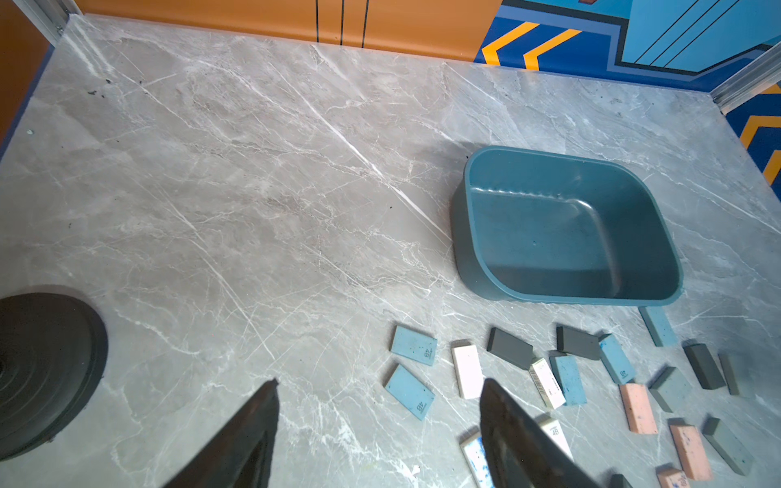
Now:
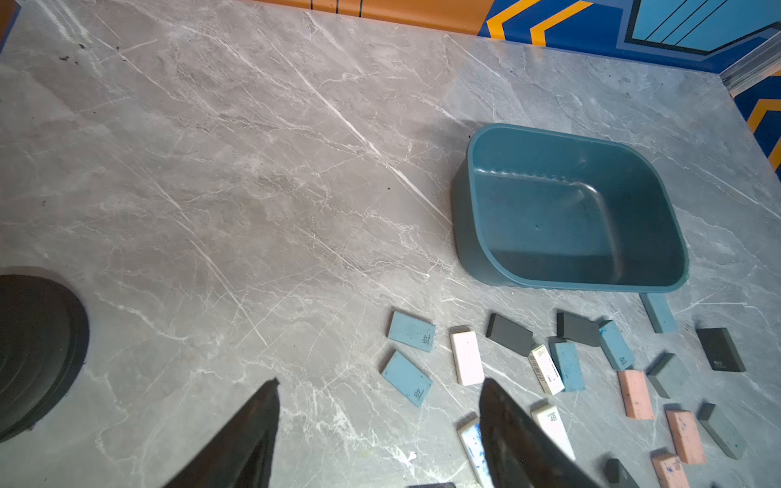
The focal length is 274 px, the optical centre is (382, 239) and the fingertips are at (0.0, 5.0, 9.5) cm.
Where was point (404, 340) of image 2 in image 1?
[407, 354]
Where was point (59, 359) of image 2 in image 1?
[80, 373]
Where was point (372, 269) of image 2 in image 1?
[375, 285]
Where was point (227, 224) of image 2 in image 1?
[238, 243]
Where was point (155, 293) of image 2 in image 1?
[170, 309]
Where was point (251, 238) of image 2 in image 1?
[260, 256]
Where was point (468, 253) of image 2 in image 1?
[468, 269]
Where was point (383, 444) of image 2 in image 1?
[387, 458]
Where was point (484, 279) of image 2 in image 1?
[484, 293]
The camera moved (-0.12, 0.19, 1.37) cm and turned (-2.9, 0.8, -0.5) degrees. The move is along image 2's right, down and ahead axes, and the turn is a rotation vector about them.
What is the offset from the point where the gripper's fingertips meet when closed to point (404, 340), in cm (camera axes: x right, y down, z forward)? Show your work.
In image 1: (407, 354)
Lens distortion: small
Without the rotation = (407, 354) rotated by (2.9, -0.8, 0.5) degrees = (402, 338)
Parallax in x = 402 - 404 = -2 px, too small to triangulate
Depth ≈ 25.8 cm
Right of the camera ≈ 2.1 cm
Down from the camera ≈ 8.9 cm
Offset = (right, down, depth) - fingertips = (2.1, 8.9, 25.8) - (0.0, 5.0, 9.5) = (2.1, 3.9, 16.3) cm
Between the fingers? no
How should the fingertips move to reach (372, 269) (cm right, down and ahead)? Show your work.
In image 1: (375, 285)
Lens distortion: small
Without the rotation = (375, 285) rotated by (2.9, -0.8, 0.5) degrees = (371, 271)
Parallax in y = 271 - 269 = 2 px, too small to triangulate
Depth ≈ 28.4 cm
Right of the camera ≈ -1.0 cm
Down from the camera ≈ 2.9 cm
Offset = (right, down, depth) - fingertips = (-1.0, 2.9, 28.4) - (0.0, 5.0, 9.5) = (-1.0, -2.1, 18.9) cm
Between the fingers? no
